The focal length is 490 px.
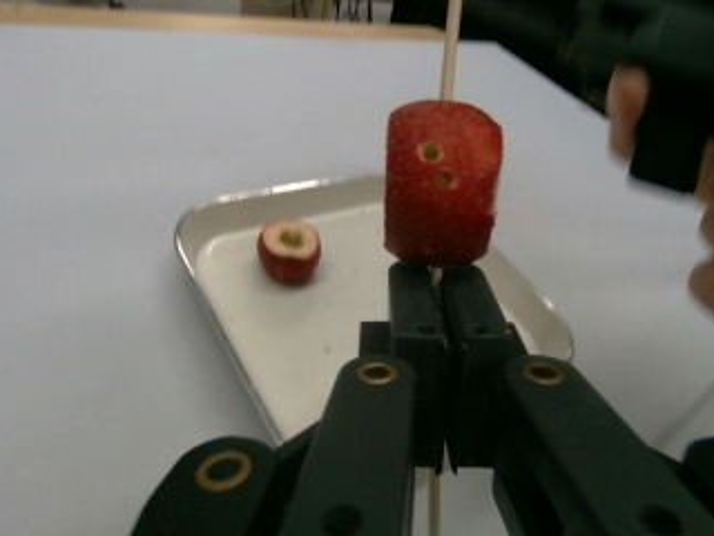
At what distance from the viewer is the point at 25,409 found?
0.167 m

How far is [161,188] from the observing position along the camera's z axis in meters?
0.263

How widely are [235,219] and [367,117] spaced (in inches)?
6.94

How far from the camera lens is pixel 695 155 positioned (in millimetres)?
137

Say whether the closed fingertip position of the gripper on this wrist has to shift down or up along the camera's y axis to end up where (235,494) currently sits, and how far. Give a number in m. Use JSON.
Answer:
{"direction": "down", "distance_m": 0.017}

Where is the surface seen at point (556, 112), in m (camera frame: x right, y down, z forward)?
(0.204, -0.159, 0.484)

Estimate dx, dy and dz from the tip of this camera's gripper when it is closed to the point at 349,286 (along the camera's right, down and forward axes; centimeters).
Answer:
(-1.9, 0.2, 12.4)

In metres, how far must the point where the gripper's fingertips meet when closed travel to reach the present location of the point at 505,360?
0.041

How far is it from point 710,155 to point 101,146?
0.288 metres

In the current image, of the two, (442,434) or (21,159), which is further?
(21,159)

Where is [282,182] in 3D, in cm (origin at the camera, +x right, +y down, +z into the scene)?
(-4.4, -5.1, 29.0)

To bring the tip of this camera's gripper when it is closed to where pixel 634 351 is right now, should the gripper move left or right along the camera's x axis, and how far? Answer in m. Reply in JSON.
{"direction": "right", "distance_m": 0.135}

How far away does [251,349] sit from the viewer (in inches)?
7.87

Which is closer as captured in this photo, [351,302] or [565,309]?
[351,302]

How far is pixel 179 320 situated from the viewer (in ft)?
0.674

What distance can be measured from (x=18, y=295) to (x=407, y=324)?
0.185 m

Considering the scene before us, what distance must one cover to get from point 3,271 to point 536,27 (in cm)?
21.7

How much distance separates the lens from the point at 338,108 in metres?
0.377

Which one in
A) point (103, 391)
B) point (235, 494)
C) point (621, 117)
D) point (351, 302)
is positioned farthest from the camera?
point (351, 302)

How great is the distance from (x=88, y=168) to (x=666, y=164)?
10.41 inches

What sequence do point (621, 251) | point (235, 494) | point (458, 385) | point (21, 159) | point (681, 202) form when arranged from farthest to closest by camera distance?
point (681, 202), point (621, 251), point (21, 159), point (458, 385), point (235, 494)

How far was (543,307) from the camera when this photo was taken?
0.236 m

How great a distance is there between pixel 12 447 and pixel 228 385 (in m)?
0.068

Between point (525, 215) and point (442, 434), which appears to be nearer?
point (442, 434)

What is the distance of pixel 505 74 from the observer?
533mm

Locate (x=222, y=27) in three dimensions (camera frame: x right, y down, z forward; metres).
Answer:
(-0.130, -0.232, 0.474)

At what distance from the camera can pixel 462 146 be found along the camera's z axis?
3.02 inches
